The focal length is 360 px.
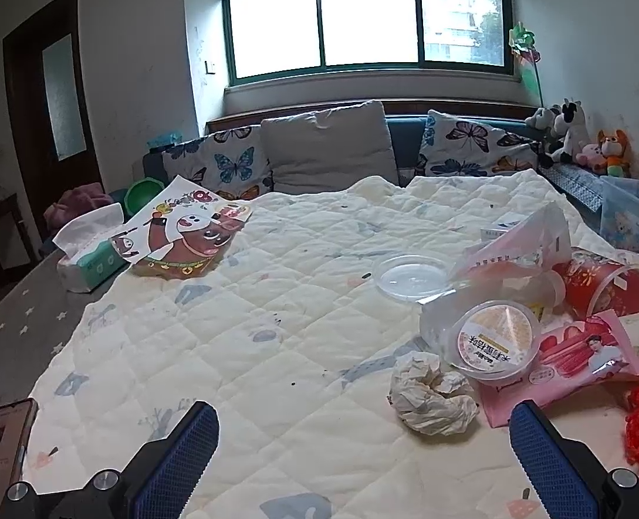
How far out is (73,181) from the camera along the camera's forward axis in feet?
6.75

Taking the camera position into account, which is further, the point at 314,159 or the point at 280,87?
the point at 280,87

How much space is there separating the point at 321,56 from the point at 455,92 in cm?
95.6

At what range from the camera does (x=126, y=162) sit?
6.514ft

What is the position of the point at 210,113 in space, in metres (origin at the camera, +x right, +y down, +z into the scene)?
(-0.695, -0.923, 2.072)

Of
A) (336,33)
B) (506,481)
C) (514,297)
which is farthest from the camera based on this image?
(336,33)

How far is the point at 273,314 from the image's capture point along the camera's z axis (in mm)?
381

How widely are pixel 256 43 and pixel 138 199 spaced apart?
1429mm

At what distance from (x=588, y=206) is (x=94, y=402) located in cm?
161.5

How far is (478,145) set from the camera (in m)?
1.54

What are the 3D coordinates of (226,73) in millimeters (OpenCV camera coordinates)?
(-704, -1364, 2337)

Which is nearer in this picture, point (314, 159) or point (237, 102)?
point (314, 159)

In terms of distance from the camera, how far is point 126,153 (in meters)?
1.96

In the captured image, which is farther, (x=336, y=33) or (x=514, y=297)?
(x=336, y=33)

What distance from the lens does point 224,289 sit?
0.44 meters

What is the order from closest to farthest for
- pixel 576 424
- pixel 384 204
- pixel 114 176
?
pixel 576 424
pixel 384 204
pixel 114 176

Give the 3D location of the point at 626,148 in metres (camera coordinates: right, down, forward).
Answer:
(1.302, -0.545, 1.101)

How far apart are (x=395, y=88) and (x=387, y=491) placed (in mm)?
2433

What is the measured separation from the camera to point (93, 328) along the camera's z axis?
0.40m

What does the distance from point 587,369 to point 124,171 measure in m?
2.40

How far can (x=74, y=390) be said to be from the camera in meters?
0.30

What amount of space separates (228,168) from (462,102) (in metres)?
1.37

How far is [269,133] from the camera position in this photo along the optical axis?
168.2 centimetres
